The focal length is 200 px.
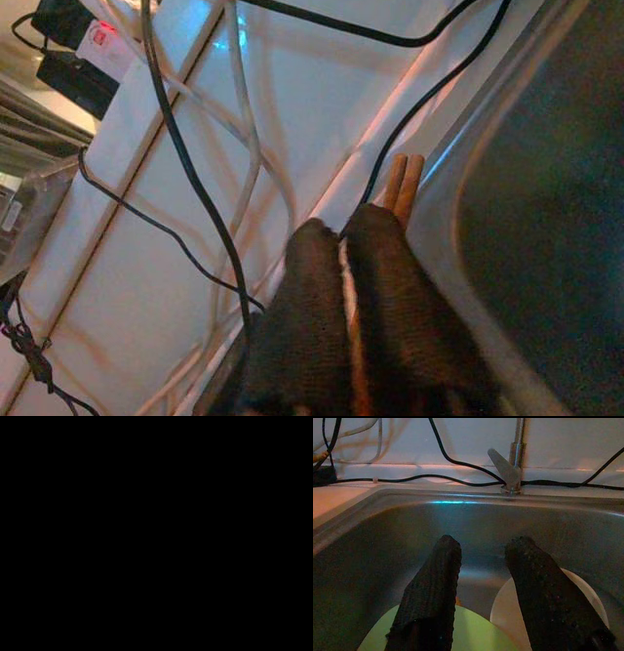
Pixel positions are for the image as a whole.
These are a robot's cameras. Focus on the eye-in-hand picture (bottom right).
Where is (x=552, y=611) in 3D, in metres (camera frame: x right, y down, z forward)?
(0.026, 0.024, 0.060)

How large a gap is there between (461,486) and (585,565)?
0.283 meters

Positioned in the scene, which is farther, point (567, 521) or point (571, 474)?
point (571, 474)

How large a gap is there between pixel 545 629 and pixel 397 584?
1.083 feet

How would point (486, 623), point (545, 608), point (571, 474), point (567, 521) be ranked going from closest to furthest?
point (545, 608)
point (486, 623)
point (567, 521)
point (571, 474)

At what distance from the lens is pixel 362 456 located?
0.422m

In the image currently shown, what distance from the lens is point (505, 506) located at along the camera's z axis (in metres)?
0.346

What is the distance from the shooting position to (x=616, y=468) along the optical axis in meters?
0.377

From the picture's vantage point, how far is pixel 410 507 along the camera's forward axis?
343mm

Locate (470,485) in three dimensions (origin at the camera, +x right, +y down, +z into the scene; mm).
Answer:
(4, -98, 407)

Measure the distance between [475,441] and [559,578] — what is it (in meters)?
0.369

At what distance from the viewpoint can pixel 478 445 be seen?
0.382 metres

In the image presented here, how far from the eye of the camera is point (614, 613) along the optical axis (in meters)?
0.326

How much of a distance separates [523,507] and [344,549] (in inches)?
11.09

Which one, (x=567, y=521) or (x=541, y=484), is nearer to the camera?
(x=567, y=521)

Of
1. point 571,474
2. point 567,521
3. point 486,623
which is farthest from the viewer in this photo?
point 571,474

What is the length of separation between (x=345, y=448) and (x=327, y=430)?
0.133ft

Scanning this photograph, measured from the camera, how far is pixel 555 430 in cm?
36.0

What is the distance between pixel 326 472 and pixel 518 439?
1.301 ft

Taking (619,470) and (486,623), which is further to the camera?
(619,470)

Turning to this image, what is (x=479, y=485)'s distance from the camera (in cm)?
40.3

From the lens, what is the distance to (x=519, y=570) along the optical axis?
8.4cm

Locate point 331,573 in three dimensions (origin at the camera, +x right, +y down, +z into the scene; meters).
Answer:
(-0.160, 0.048, 0.227)
